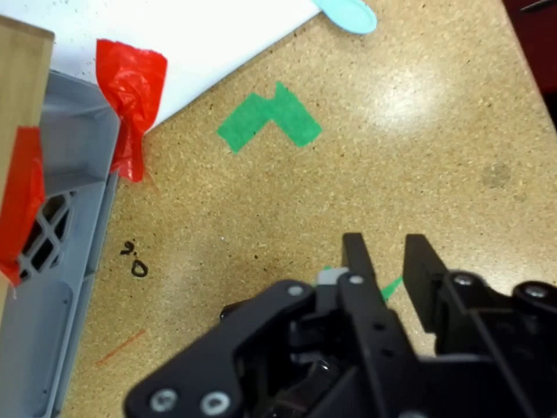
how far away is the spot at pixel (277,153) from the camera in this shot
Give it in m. I'd estimate 0.309 meters.
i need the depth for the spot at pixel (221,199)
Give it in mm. The depth is 320 millimeters.
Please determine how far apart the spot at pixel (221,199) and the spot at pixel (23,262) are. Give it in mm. That's roughly 128 millimeters.
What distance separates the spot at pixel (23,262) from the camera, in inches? The camera is 10.5 inches from the spot at pixel (23,262).
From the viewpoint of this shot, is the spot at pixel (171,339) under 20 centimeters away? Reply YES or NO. NO
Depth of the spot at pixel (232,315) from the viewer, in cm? About 11.0 centimeters.
